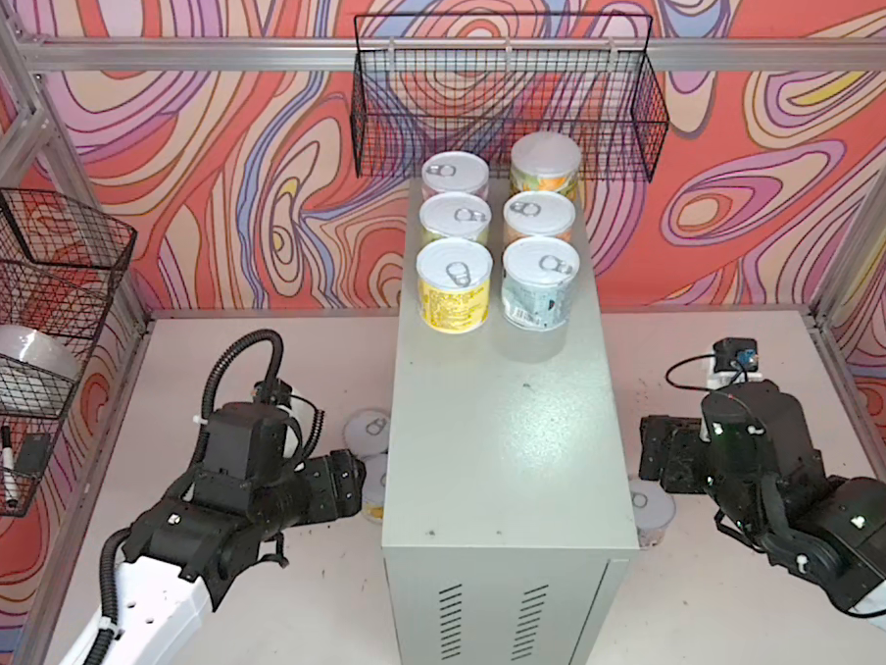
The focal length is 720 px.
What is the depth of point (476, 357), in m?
0.715
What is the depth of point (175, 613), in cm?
49.7
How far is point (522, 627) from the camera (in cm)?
72.0
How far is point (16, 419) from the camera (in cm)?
78.5
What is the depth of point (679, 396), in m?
1.129
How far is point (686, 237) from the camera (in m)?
1.180
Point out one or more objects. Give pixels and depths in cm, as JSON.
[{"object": "orange red labelled can", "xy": [530, 213], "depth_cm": 76.1}, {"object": "pink labelled can", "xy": [449, 171], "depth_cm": 80.7}, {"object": "green labelled can", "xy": [450, 215], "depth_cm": 76.0}, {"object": "orange green lidded can", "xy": [550, 161], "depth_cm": 78.3}, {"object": "grey metal cabinet counter", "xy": [509, 524], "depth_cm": 58.9}, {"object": "white tape roll", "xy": [30, 361], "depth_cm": 73.0}]
